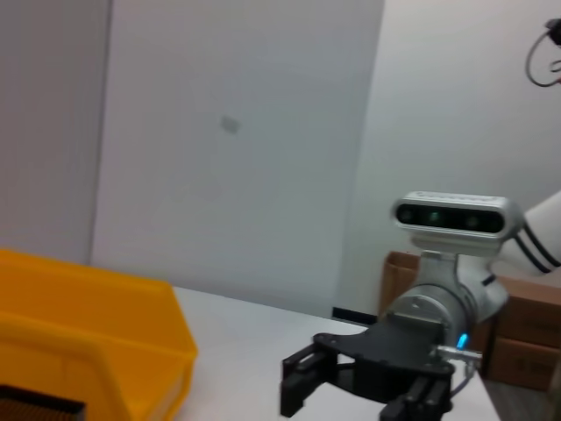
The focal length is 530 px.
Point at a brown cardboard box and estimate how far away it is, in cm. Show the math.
Pixel: (522, 364)
Endpoints: (519, 385), (527, 343)
Size in pixels = √((527 - 519)² + (385 - 343)²) = 43 px
Real size ≈ 20.4 cm
Depth = focal length × real size / size in pixels = 530 × 20.4 / 43 = 251.4 cm
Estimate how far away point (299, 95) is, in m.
0.796
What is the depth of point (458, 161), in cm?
245.8
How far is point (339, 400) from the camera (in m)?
0.563
